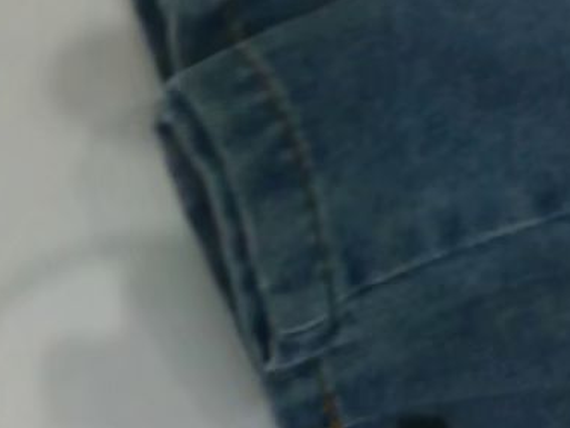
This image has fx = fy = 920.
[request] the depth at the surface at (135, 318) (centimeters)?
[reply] 24.8 cm
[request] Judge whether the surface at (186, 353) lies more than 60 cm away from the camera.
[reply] nope
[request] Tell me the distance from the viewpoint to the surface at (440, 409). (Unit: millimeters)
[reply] 210 mm
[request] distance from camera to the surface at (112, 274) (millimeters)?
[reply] 250 mm
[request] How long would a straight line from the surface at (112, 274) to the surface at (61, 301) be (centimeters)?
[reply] 1.6 cm
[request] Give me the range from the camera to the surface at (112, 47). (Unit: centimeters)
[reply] 25.2 cm
